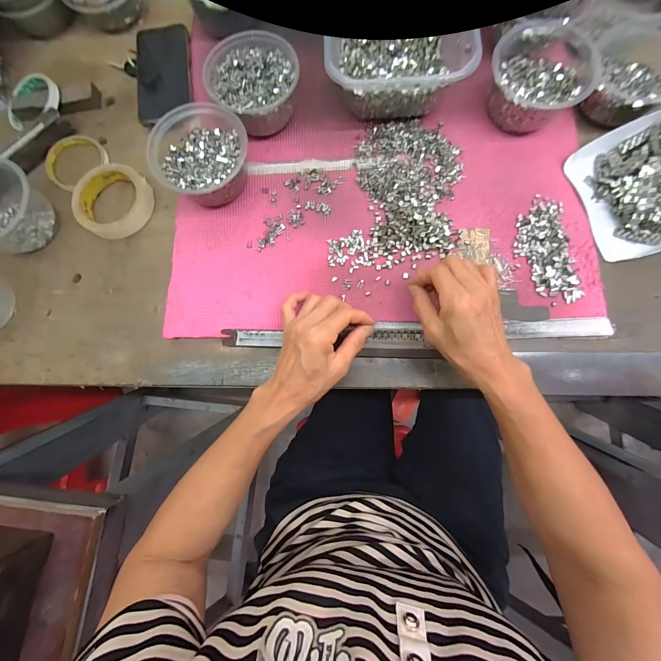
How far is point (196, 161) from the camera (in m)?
0.35
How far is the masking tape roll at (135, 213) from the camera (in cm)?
40.5
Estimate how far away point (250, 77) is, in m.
0.37
